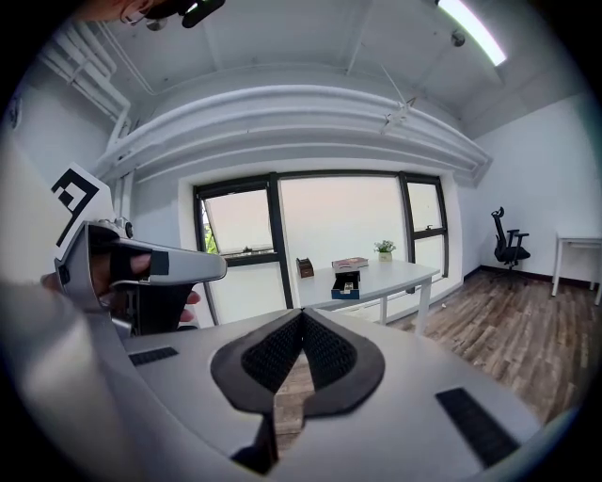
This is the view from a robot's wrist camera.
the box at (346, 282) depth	0.75 m
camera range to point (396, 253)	1.67 m
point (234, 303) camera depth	1.48 m
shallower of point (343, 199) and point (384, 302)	point (384, 302)
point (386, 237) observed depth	1.64 m
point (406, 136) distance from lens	1.07 m
